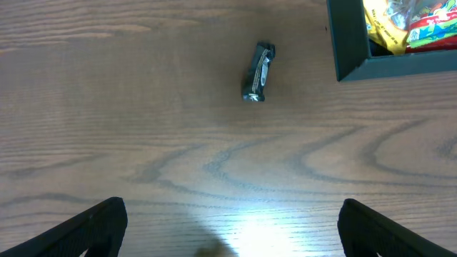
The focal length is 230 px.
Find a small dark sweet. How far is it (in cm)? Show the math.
Location: (264, 56)
Endpoints: (251, 100), (265, 43)
Span in the image = √((265 - 251)² + (100 - 43)²) = 59 px
Physical span ≈ 8.0 cm
Distance from the camera = focal length · physical span / span in the image = 230 · 8.0 / 59 = 31.2 cm
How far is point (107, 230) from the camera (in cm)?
8.3
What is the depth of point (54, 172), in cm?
33.9
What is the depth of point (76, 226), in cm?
6.8
